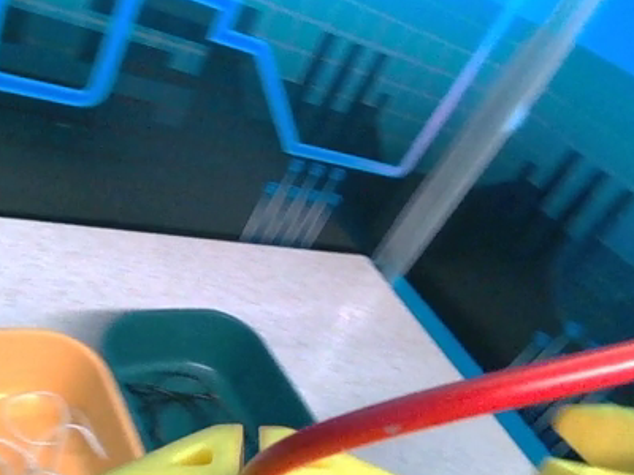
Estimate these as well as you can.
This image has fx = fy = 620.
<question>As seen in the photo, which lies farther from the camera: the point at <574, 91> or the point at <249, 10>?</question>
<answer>The point at <574, 91> is the more distant one.</answer>
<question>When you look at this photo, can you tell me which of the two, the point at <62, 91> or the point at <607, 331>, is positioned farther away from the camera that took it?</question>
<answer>The point at <607, 331>, I'd say.</answer>
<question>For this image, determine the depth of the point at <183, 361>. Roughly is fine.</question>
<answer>The point at <183, 361> sits about 23 inches away.</answer>
